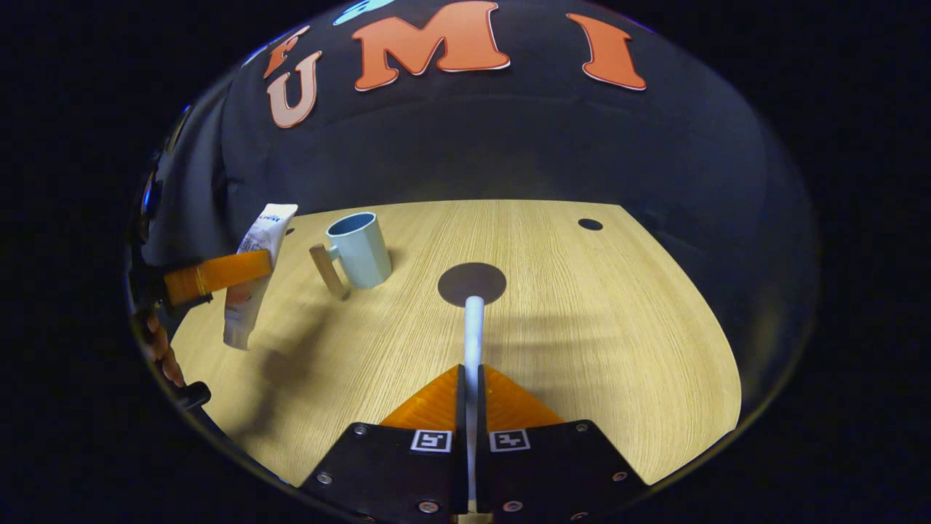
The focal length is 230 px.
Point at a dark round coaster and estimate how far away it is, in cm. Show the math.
Pixel: (472, 283)
Opposite edges: (438, 288), (506, 279)
Span in the image = sqrt((506 - 438)^2 + (288 - 279)^2) = 69 px
Physical span ≈ 8.7 cm
Distance = focal length * physical span / span in the image = 230 * 8.7 / 69 = 29.0 cm
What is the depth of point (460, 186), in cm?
51.3
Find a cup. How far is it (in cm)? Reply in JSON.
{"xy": [358, 250], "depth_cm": 26.9}
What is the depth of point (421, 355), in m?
0.214
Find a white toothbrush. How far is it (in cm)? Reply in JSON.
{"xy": [474, 328], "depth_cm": 14.7}
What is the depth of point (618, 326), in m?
0.212
